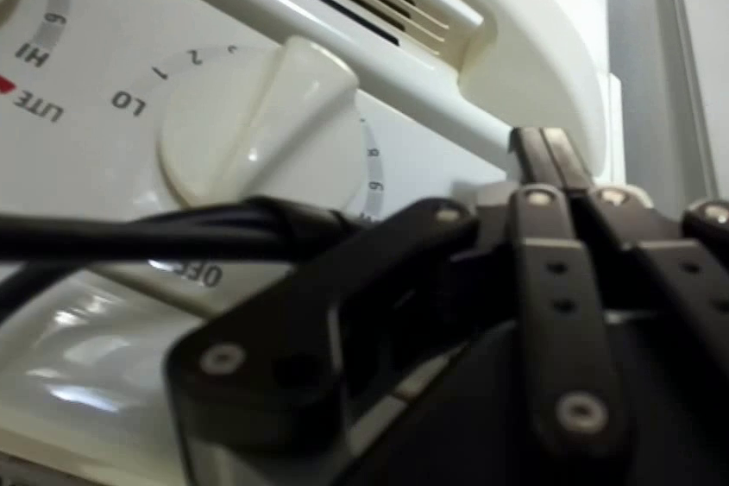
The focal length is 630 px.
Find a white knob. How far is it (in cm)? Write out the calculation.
Location: (260, 133)
Opposite edges: (165, 119), (359, 123)
Span in pixels = √((359 - 165)² + (123 - 119)²) = 194 px
Physical span ≈ 4.8 cm
Distance from the camera = focal length · physical span / span in pixels = 630 · 4.8 / 194 = 15.6 cm
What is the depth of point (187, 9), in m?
0.175
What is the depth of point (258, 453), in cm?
7.8
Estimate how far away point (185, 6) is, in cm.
17.6
